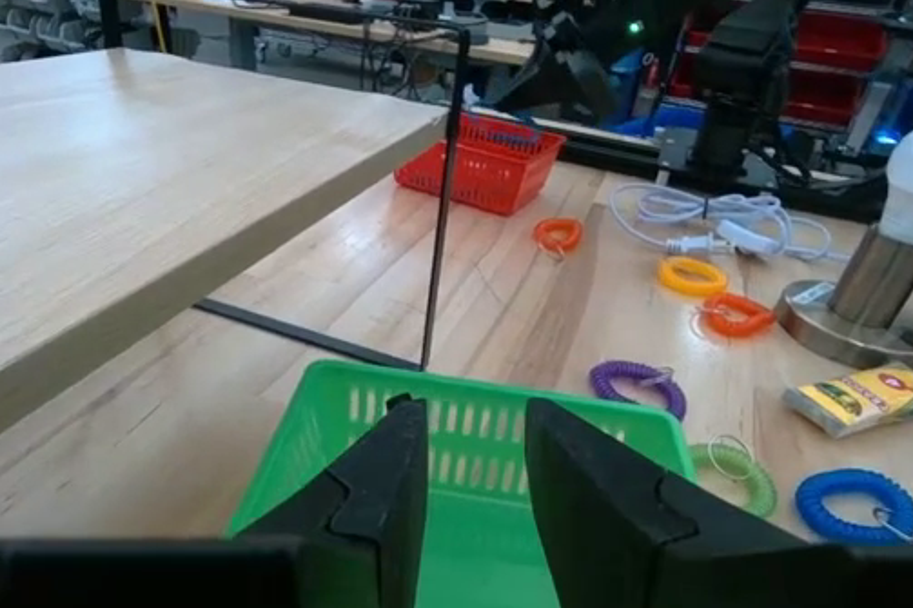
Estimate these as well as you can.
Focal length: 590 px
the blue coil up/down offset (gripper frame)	0.12 metres down
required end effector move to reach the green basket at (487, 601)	0.01 metres right, 0.12 metres down, 0.08 metres forward
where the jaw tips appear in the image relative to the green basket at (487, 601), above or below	above
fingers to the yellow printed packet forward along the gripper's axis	0.20 metres
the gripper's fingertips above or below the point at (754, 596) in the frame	above
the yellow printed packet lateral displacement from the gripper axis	0.25 metres right
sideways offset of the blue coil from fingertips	0.20 metres right
